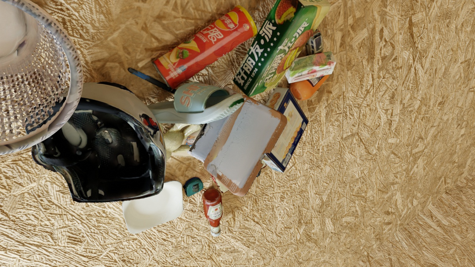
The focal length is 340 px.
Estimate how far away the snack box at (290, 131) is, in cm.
95.0
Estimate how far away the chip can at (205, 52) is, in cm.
69.6
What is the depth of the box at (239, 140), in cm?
73.5
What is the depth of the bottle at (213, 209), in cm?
107.8
